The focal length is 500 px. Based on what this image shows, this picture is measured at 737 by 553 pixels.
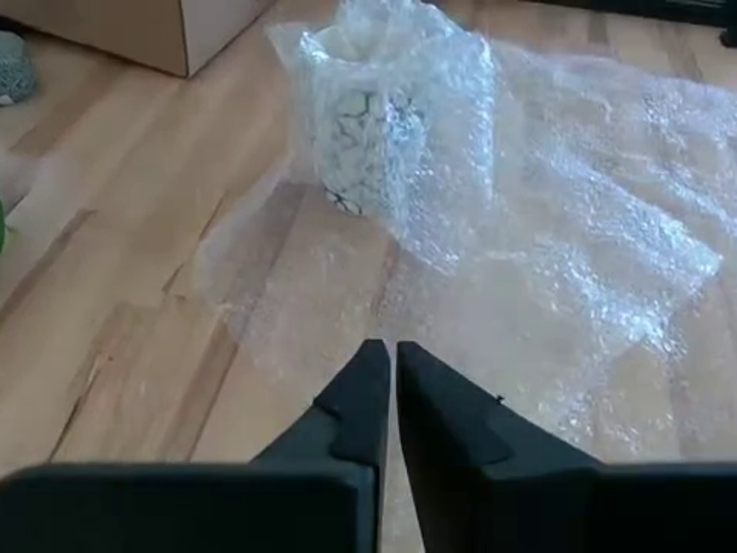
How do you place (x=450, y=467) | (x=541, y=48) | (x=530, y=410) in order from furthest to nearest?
1. (x=541, y=48)
2. (x=530, y=410)
3. (x=450, y=467)

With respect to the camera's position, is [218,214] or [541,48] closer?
[218,214]

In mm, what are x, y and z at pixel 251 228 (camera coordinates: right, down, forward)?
(-81, -33, 341)

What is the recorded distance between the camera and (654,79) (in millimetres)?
502

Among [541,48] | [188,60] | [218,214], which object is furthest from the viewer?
[541,48]

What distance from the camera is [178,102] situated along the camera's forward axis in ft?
1.402

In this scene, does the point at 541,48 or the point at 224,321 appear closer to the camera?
the point at 224,321

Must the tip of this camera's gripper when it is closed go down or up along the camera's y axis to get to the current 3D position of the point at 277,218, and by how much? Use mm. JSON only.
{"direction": "up", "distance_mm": 60}

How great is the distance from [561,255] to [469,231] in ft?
0.210

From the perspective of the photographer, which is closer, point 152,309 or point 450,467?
point 450,467

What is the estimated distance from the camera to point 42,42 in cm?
47.1

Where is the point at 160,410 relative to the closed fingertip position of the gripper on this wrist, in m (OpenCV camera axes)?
(-0.115, 0.050, 0.145)

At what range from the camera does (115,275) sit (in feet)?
1.012

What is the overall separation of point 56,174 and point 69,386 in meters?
0.185

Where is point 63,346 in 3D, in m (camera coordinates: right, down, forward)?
(-0.174, 0.040, 0.275)

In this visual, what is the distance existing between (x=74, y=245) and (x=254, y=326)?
0.140 meters

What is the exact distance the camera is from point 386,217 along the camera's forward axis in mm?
356

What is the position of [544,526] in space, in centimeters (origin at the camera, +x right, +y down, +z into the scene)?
(1.5, 2.2, 4.3)

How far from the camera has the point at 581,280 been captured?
33.2cm

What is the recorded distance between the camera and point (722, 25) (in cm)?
57.6

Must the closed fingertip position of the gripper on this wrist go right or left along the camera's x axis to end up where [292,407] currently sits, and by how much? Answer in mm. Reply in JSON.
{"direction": "left", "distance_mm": 46}

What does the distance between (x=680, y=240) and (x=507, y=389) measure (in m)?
0.190

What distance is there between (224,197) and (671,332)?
309 millimetres

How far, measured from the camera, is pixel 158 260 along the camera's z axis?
1.043ft

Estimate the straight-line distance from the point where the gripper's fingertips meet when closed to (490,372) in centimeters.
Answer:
18.8

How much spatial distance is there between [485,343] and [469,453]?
24.2 centimetres

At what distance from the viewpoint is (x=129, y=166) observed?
1.221 feet
